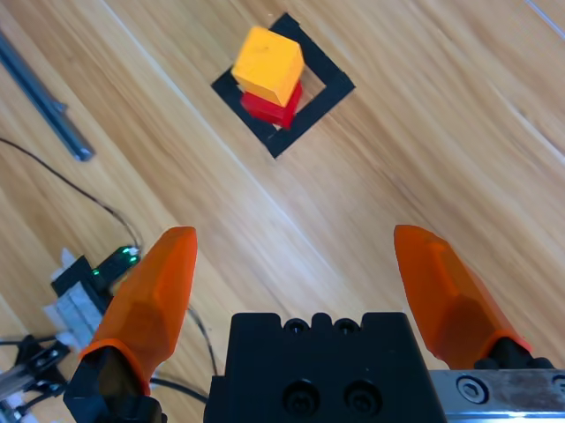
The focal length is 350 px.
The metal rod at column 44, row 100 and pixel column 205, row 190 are 20.2 cm apart.
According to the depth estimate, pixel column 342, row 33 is 32.6 cm from the camera.
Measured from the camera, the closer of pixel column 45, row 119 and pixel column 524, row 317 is pixel column 524, row 317.
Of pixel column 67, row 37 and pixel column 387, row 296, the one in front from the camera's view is pixel column 387, row 296.
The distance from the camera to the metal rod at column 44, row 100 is 36.7 cm.
